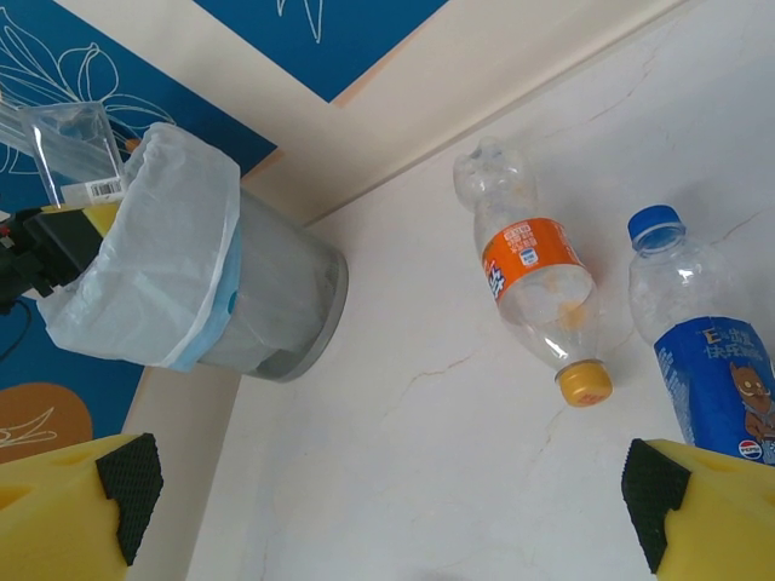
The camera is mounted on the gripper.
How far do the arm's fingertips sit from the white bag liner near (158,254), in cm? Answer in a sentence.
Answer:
The gap from the gripper tips to the white bag liner near (158,254) is around 43.6 centimetres.
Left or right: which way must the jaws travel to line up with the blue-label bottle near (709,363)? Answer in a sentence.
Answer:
In the photo, the blue-label bottle near (709,363) is found to the right of the gripper.
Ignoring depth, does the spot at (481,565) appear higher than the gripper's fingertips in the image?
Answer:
No.
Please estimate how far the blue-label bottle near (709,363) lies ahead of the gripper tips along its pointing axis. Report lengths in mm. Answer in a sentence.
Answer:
The axial distance from the jaws to the blue-label bottle near (709,363) is 121 millimetres.
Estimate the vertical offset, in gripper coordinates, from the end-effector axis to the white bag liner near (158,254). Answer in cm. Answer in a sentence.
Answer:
The gripper's vertical error to the white bag liner near (158,254), expressed in its own frame, is 10.4 centimetres down.
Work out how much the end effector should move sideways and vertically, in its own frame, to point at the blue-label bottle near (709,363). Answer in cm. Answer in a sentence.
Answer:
The sideways and vertical offset from the gripper's axis to the blue-label bottle near (709,363) is 15.5 centimetres to the right and 6.2 centimetres down.
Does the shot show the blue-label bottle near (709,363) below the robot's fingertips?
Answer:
No.
